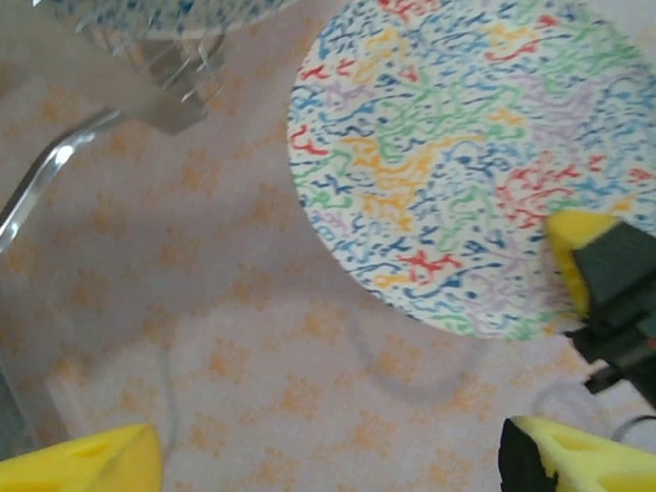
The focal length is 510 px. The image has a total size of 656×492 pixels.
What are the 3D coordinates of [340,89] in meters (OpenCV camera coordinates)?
(0.008, -0.099, 0.325)

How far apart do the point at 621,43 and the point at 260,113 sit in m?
0.359

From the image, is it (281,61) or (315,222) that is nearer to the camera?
(315,222)

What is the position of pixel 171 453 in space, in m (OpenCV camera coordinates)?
(-0.191, 0.254, 0.614)

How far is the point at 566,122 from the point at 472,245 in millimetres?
106

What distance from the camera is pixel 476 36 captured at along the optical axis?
34.1cm

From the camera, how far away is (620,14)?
1.686 ft

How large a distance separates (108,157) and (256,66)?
0.205 m

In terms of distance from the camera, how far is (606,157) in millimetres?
324

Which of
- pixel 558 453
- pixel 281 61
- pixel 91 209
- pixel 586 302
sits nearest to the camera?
pixel 558 453

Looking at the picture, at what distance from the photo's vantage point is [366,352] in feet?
1.894

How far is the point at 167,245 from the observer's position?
0.597m

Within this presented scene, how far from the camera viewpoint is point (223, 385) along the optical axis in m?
0.600

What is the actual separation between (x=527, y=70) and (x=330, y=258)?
300mm

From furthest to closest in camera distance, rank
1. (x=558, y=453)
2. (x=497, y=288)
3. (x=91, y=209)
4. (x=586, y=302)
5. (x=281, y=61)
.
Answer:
(x=91, y=209), (x=281, y=61), (x=497, y=288), (x=586, y=302), (x=558, y=453)

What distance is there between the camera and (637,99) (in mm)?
332

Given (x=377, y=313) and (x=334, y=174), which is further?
(x=377, y=313)

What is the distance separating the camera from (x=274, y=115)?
572 mm

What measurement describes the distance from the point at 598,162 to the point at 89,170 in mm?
534

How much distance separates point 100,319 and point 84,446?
585 millimetres

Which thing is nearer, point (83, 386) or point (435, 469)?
point (435, 469)

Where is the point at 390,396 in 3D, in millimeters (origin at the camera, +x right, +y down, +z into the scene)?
(71, 172, 577)

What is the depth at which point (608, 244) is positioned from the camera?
0.281 metres
